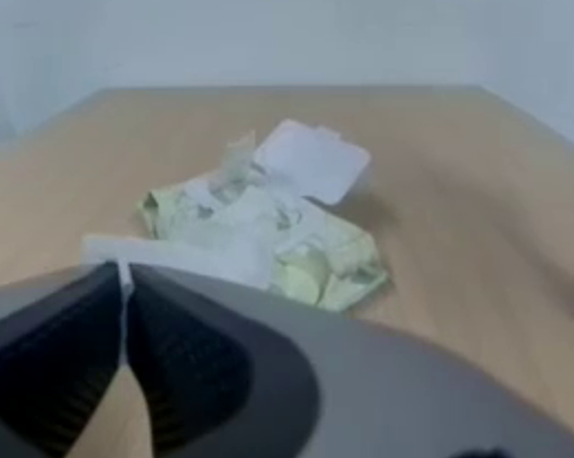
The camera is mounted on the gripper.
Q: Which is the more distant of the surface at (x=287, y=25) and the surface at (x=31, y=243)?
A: That's the surface at (x=287, y=25).
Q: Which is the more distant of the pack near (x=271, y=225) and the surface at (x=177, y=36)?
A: That's the surface at (x=177, y=36).
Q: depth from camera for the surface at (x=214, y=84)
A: I'd say 30.9 in.
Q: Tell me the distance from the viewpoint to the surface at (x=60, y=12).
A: The depth is 24.9 in.
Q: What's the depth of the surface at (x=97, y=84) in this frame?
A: Approximately 30.5 in.
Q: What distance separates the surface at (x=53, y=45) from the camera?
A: About 27.2 in.
